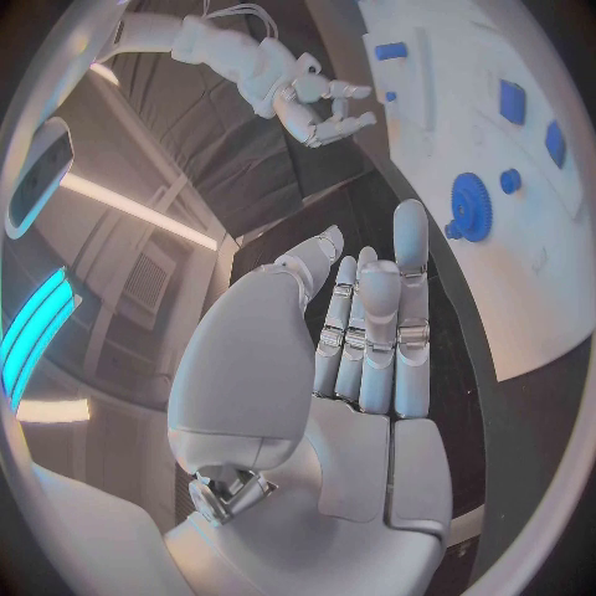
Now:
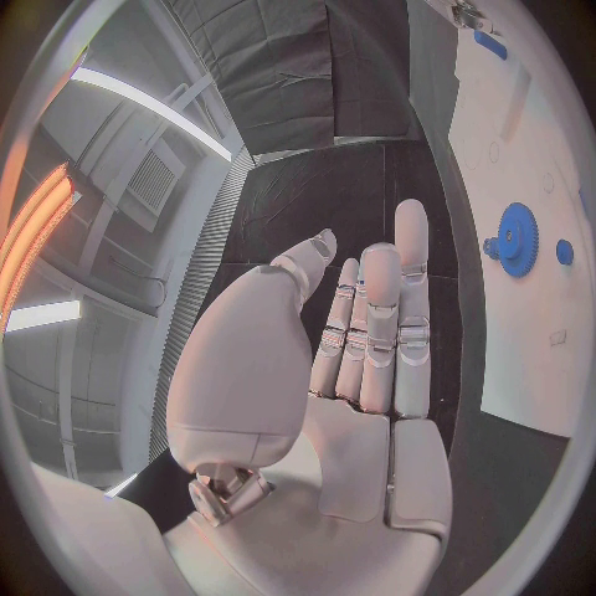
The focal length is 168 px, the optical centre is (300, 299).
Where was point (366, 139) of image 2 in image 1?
[330, 190]
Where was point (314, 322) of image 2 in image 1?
hidden
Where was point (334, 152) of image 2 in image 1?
[305, 212]
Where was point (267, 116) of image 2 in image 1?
[240, 199]
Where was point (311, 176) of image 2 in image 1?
[290, 242]
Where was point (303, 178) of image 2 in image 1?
[283, 245]
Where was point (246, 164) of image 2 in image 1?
[231, 248]
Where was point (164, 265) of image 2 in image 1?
[168, 360]
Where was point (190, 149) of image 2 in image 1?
[178, 246]
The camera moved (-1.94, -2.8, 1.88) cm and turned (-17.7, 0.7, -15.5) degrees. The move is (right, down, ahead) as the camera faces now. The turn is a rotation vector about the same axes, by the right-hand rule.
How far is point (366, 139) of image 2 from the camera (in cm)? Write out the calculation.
Match in image 1: (330, 190)
Lens distortion: too large to triangulate
Depth ≈ 88.7 cm
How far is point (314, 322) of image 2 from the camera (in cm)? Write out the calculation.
Match in image 1: hidden, so can't triangulate
Depth ≈ 71.7 cm
